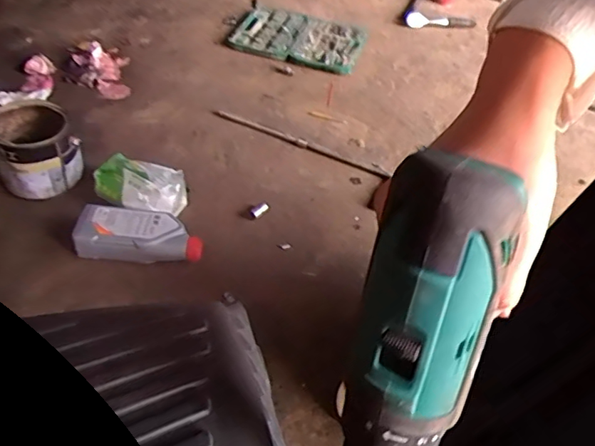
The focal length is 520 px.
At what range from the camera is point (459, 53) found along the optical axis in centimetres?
171.1

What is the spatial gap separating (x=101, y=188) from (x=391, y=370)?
0.991 metres

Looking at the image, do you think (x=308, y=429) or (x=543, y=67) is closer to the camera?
(x=543, y=67)

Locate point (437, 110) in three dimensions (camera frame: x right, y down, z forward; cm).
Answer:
(40.9, -33.1, 153.9)

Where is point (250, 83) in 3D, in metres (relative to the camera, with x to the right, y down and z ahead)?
(-0.133, -0.395, 1.481)

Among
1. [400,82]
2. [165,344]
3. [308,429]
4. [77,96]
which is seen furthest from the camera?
[400,82]

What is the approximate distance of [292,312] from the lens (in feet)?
3.117

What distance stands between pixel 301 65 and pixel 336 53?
113 mm

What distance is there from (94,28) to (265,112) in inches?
26.86

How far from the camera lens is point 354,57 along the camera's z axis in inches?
60.21

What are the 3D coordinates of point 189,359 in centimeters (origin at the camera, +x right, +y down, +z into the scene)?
(-6.6, 8.3, 31.9)

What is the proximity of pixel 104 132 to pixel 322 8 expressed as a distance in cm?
86.1

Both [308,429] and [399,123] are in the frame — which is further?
[399,123]

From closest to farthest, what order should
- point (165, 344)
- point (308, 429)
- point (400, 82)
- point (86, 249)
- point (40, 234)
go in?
point (165, 344), point (308, 429), point (86, 249), point (40, 234), point (400, 82)

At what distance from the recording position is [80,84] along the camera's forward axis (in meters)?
1.439

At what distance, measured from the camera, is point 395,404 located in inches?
8.36

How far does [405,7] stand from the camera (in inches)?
72.36

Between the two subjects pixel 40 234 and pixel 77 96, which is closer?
pixel 40 234

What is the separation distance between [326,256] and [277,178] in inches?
9.83

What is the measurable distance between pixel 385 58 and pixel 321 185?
0.591 m

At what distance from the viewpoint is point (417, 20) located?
1753 mm

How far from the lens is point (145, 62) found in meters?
1.529

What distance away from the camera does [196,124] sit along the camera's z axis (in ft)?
4.335
